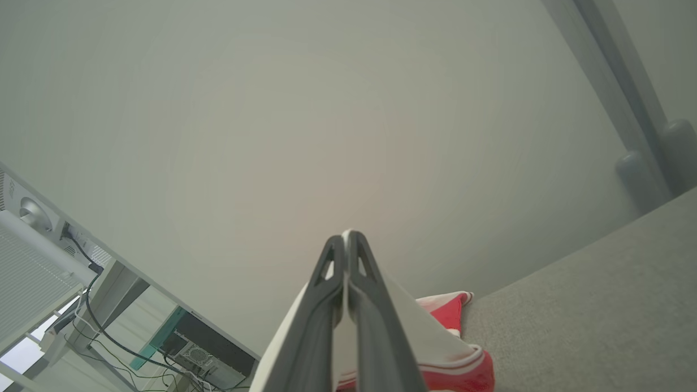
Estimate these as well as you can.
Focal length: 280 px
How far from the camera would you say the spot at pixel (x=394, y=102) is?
40.9 cm
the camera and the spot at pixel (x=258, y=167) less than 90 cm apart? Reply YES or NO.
YES
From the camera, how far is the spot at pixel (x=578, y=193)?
42.0 cm
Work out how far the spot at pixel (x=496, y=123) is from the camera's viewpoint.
39.9 cm
